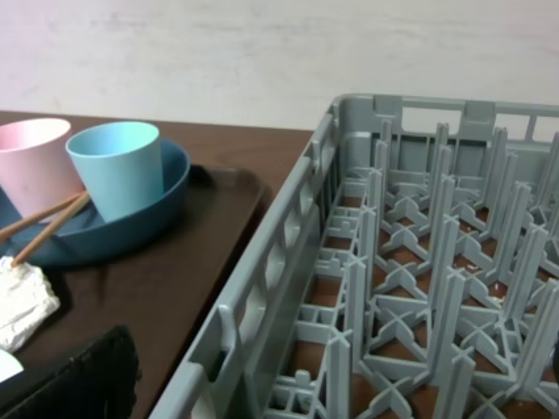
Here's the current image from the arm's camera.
are your jaws left of the bowl near (90,239)? Reply YES or NO.
NO.
Would the gripper's fingertips stop short of the bowl near (90,239) on a forward move of 16 centimeters? Reply YES or NO.
YES.
